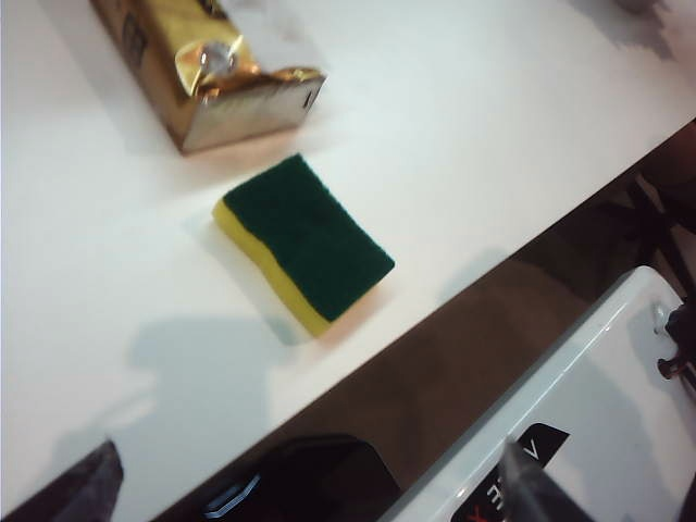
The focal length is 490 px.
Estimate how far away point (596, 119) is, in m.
0.602
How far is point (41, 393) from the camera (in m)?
0.238
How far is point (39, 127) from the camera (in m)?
0.291
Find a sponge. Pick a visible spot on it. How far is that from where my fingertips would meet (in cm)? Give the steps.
Where the fingertips would meet: pixel (309, 460), depth ~ 9.5 cm
Sponge: pixel (315, 256), depth ~ 30.8 cm
Forward = object depth - fingertip depth = 30.8 - 9.5 = 21.3 cm
Right of the fingertips ~ -1.7 cm
Down from the fingertips ~ -4.2 cm
Distance = sqrt(forward**2 + right**2 + down**2) = sqrt(21.3**2 + (-1.7)**2 + (-4.2)**2) = 21.8 cm
